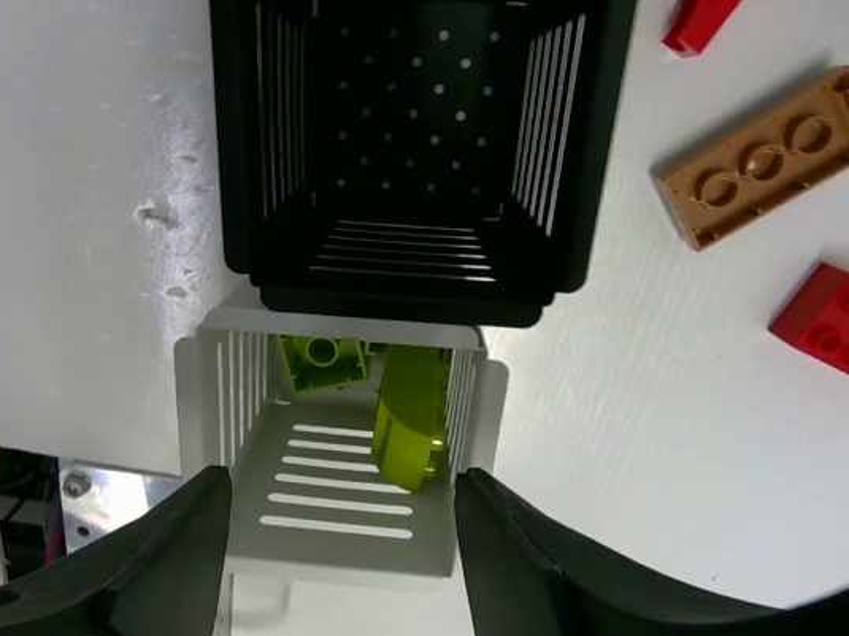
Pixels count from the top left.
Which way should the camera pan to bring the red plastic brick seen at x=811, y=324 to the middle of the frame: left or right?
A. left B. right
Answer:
B
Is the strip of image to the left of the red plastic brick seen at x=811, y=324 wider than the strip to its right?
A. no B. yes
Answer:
B
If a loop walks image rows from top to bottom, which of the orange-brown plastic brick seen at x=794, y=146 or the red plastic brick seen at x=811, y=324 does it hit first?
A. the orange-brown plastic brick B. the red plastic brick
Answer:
A
